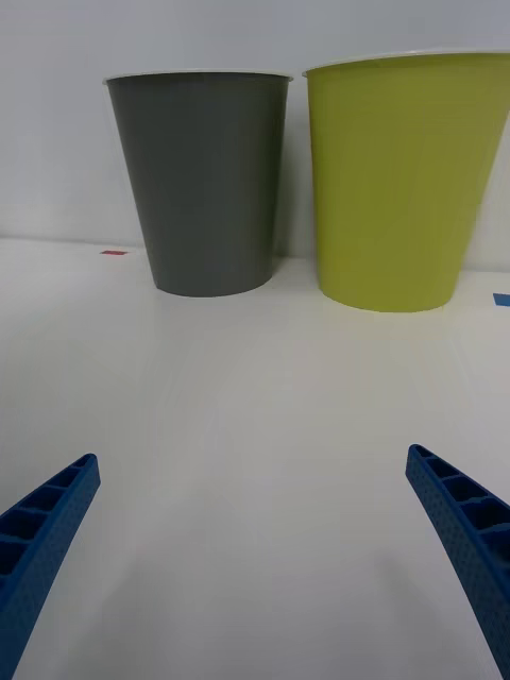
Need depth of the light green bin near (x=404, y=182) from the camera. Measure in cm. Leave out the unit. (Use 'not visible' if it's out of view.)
37.9
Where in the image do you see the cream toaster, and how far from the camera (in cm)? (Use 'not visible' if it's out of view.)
not visible
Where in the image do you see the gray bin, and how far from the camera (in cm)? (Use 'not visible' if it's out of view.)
(x=203, y=182), 43.2 centimetres
